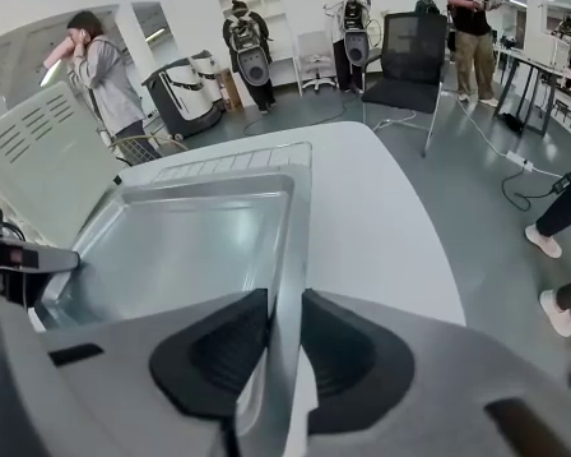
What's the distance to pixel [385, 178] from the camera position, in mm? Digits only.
192
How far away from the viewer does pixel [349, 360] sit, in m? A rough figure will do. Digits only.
0.07
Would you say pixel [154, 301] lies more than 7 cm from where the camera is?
Yes
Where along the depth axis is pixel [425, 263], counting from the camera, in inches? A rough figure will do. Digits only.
5
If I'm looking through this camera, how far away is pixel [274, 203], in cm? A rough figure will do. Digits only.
16
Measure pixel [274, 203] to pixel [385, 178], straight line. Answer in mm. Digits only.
128
